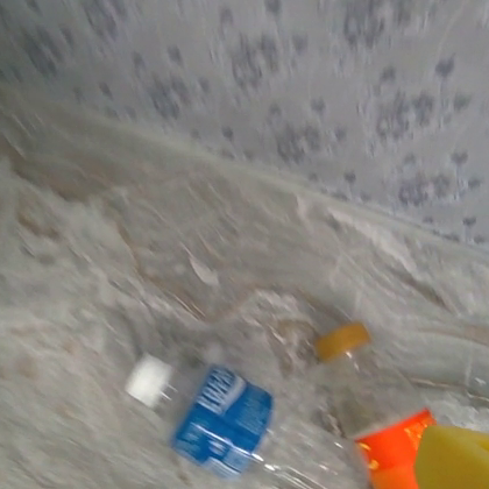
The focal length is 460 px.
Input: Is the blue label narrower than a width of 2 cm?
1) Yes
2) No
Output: 2
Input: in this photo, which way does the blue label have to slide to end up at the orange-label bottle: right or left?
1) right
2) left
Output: 1
